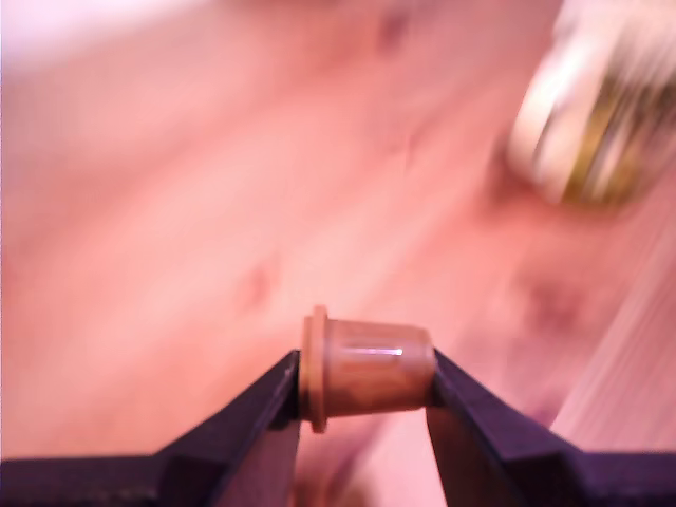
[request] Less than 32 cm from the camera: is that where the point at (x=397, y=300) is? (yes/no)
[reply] yes
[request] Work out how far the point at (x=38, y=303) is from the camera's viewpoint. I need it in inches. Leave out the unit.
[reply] 9.1
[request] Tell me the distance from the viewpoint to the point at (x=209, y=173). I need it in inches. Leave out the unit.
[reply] 11.5
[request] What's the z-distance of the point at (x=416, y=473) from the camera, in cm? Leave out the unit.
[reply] 17.5
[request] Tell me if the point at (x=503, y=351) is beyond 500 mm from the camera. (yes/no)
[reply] no
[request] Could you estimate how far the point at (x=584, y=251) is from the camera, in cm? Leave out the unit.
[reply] 23.9
